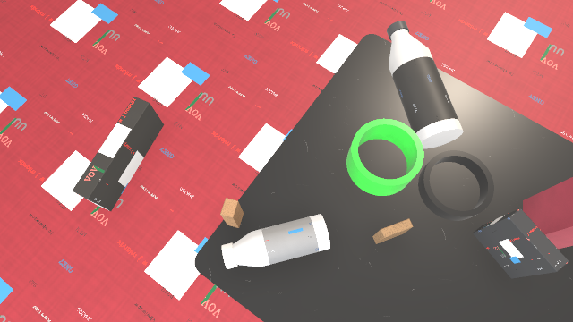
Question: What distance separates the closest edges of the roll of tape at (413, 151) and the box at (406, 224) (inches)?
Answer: 1.7 inches

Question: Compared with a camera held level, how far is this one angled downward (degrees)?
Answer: 70°

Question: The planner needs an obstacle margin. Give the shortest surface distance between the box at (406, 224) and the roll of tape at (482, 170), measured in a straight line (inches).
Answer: 1.9 inches

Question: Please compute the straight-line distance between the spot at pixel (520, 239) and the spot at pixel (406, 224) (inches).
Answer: 4.8 inches

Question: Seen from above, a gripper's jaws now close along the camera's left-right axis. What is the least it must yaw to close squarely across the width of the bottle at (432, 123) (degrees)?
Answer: 12°

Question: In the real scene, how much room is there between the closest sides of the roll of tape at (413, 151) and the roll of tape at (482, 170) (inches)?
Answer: 0.4 inches

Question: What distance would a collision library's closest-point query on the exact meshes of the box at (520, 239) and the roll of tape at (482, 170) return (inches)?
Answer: 0.6 inches

